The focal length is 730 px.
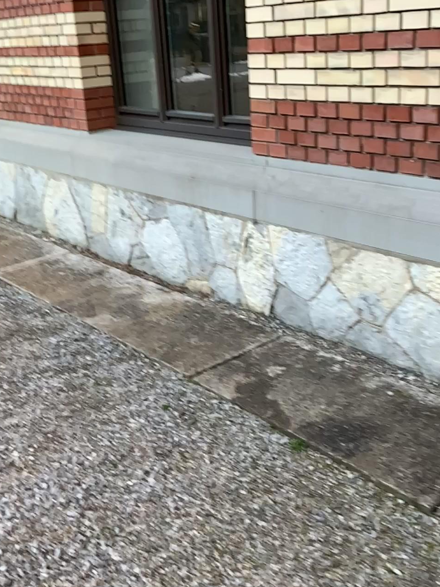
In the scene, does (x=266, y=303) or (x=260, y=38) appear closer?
(x=260, y=38)

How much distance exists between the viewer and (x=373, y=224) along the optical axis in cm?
310

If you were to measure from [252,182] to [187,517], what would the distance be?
1836 mm

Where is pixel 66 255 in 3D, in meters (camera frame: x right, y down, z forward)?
(-1.01, -0.25, 4.79)

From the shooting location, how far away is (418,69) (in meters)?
2.81

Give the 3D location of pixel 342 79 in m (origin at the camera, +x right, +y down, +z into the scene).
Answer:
(0.53, -0.92, 3.11)

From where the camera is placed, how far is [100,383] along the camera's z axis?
3.33m

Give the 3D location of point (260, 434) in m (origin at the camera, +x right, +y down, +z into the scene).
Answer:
(0.15, 0.54, 2.81)

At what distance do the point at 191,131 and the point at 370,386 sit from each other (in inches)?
94.0

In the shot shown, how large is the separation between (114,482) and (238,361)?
97cm

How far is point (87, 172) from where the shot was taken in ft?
15.5

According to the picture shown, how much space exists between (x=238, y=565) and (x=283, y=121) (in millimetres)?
2104

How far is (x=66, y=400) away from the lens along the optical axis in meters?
3.19

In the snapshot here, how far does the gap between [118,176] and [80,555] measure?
2.72 m

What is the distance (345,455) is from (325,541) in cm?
44

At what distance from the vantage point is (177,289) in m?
4.26

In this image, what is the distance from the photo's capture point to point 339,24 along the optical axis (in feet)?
9.96

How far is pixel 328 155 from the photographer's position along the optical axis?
10.9 feet

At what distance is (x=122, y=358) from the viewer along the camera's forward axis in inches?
140
